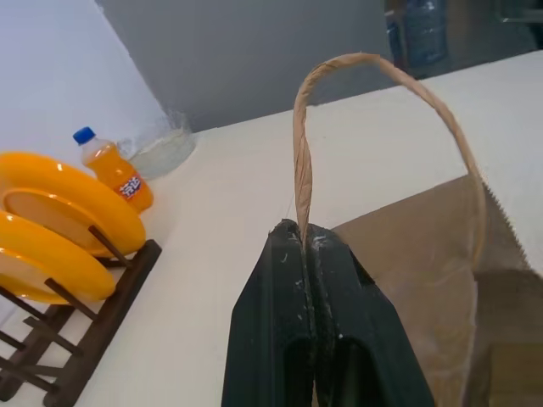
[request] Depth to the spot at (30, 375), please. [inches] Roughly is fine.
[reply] 13 in
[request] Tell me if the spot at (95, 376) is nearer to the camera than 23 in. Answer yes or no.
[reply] yes
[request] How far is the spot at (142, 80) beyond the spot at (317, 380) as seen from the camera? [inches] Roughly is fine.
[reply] 29 in
